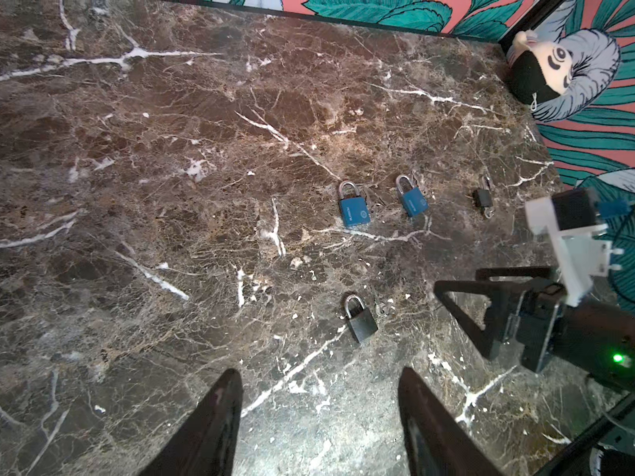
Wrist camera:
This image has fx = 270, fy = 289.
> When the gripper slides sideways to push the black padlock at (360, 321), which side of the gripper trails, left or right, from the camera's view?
Left
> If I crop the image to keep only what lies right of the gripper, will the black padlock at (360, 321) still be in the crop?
Yes
